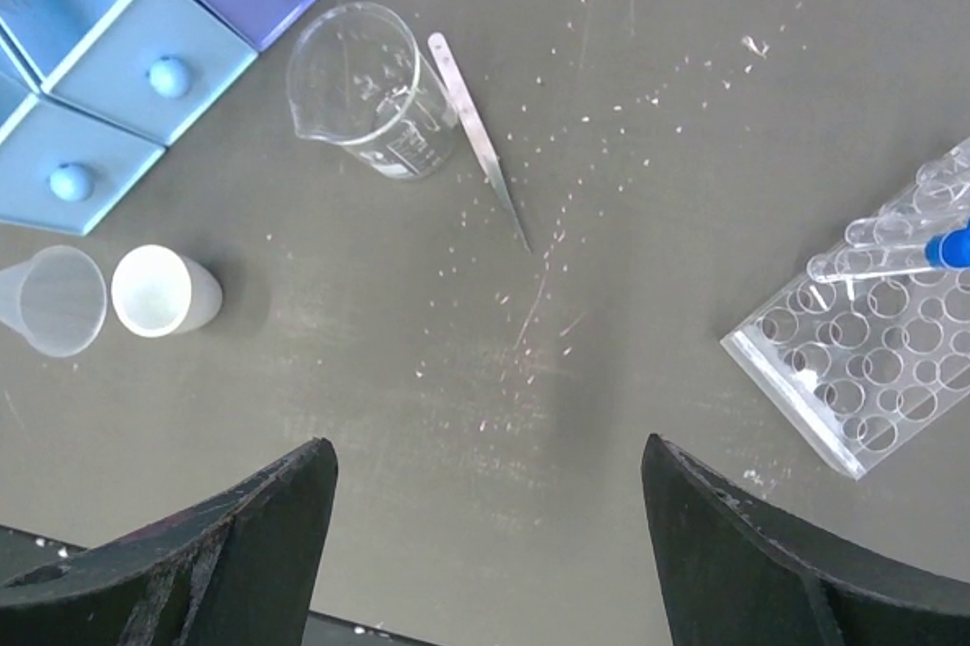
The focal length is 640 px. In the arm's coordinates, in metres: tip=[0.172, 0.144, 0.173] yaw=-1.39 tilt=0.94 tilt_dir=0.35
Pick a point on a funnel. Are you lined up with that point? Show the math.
Funnel: pixel (49, 296)
Going straight down, the gripper lands at: (568, 425)
Gap right in the picture ≈ -0.302 m
Gap up in the picture ≈ 0.071 m
Picture right, in the arm's axes = (cos(yaw), sin(yaw)) = (cos(-1.39), sin(-1.39)) = (0.180, -0.984)
Picture up, in the arm's axes = (-sin(yaw), cos(yaw)) = (0.984, 0.180)
Move = gap right × picture right + gap up × picture up = -0.302 × (0.180, -0.984) + 0.071 × (0.984, 0.180) = (0.016, 0.310) m
Goal = tip + move = (0.172, 0.144) + (0.016, 0.310) = (0.188, 0.454) m
Distance to move = √(0.016² + 0.310²) = 0.310 m
Lined up (within 0.02 m)? 0.310 ≥ 0.02, so no
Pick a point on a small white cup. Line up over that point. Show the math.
Small white cup: pixel (165, 294)
Going straight down, the gripper lands at: (568, 425)
Gap right in the picture ≈ -0.196 m
Gap up in the picture ≈ 0.064 m
Picture right, in the arm's axes = (cos(yaw), sin(yaw)) = (cos(-1.39), sin(-1.39)) = (0.180, -0.984)
Picture up, in the arm's axes = (-sin(yaw), cos(yaw)) = (0.984, 0.180)
Move = gap right × picture right + gap up × picture up = -0.196 × (0.180, -0.984) + 0.064 × (0.984, 0.180) = (0.028, 0.204) m
Goal = tip + move = (0.172, 0.144) + (0.028, 0.204) = (0.200, 0.348) m
Distance to move = √(0.028² + 0.204²) = 0.206 m
Lined up before moving (within 0.02 m)? 0.206 ≥ 0.02, so no
